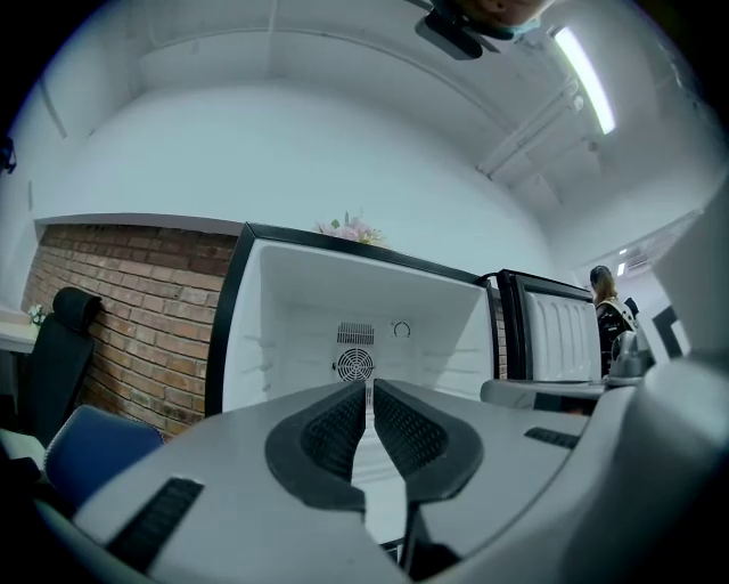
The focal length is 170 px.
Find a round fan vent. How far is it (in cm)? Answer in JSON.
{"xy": [355, 365], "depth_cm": 38.8}
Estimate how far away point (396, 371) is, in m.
0.42
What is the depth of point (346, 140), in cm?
73.8
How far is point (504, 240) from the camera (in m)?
1.04
